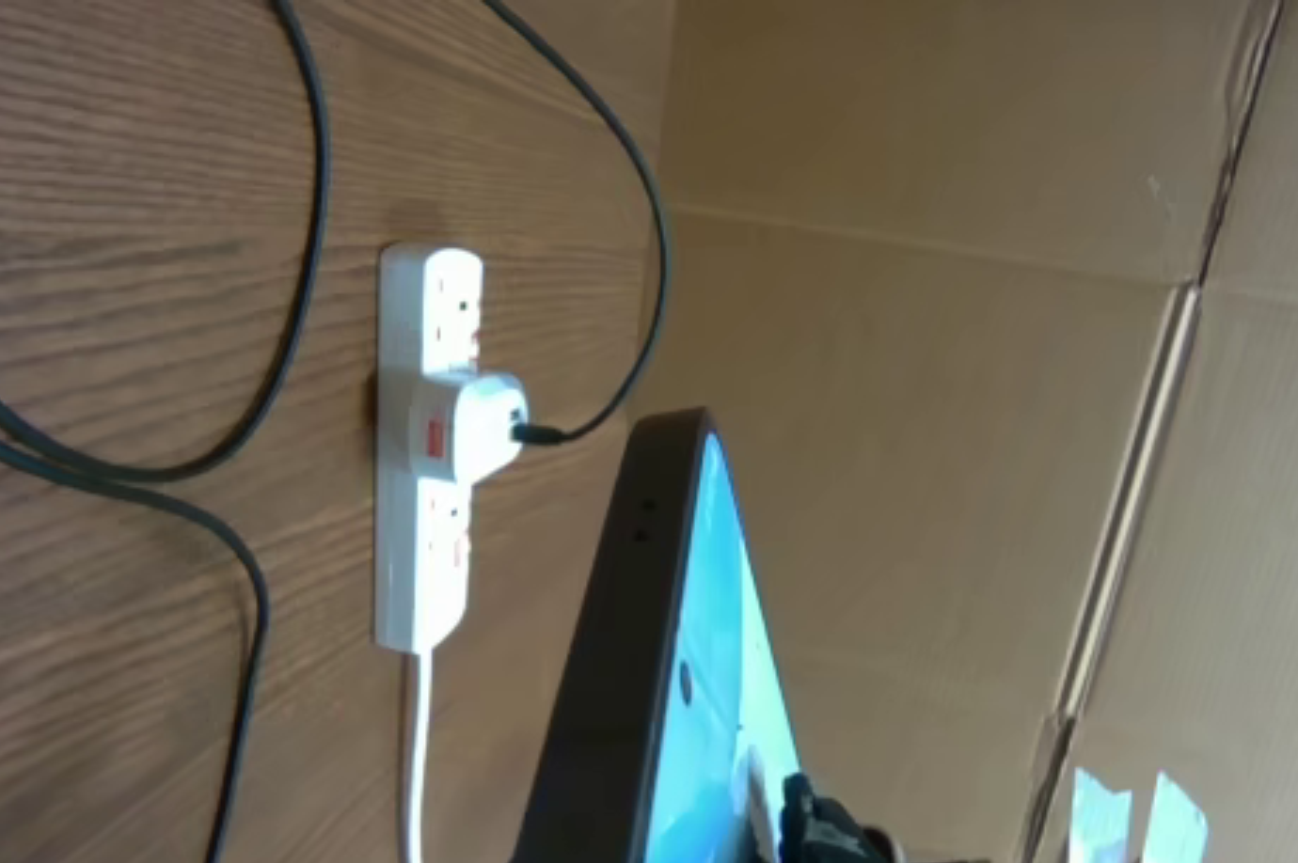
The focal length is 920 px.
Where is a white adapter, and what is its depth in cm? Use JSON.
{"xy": [452, 407], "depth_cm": 41.5}
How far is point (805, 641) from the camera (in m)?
0.843
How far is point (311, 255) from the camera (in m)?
0.370
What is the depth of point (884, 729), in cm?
84.5
